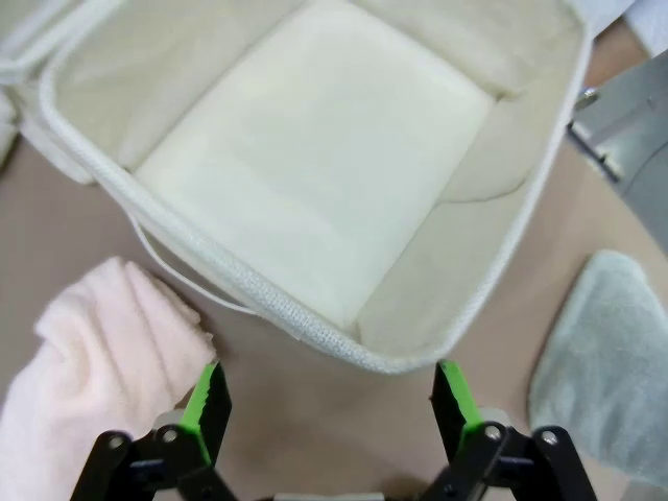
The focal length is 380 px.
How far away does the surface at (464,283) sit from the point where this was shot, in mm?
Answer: approximately 147 millimeters
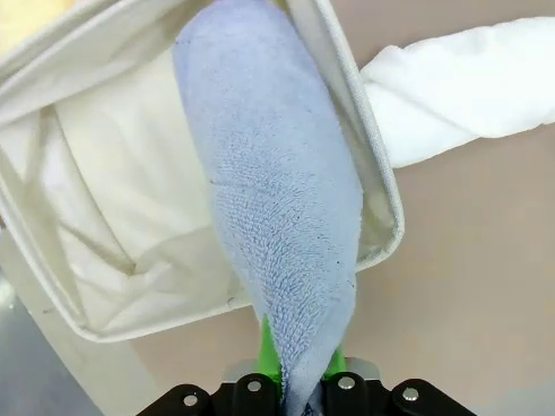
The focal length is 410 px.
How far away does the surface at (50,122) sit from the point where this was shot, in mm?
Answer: approximately 347 millimeters
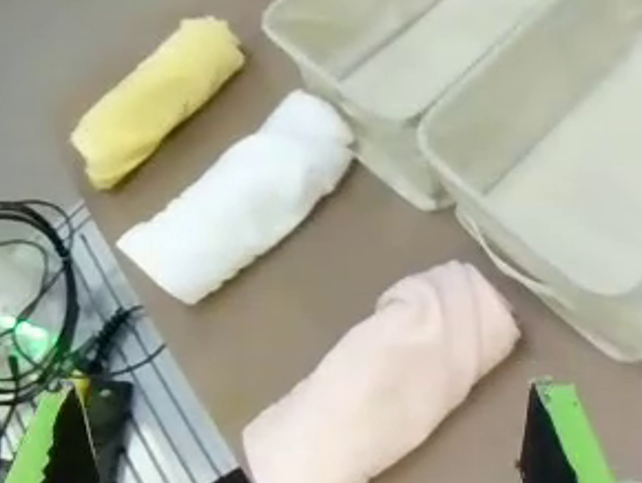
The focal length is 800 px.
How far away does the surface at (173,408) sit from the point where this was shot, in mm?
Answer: approximately 915 millimeters
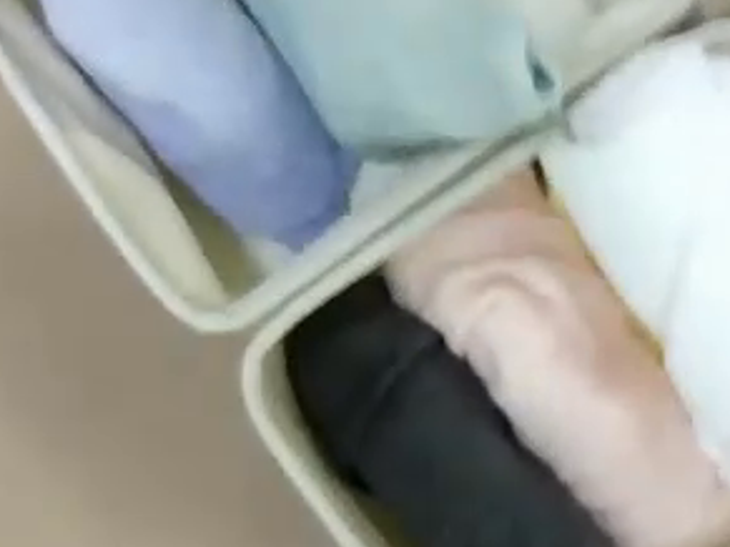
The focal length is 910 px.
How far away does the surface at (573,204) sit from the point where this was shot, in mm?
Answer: approximately 362 millimeters
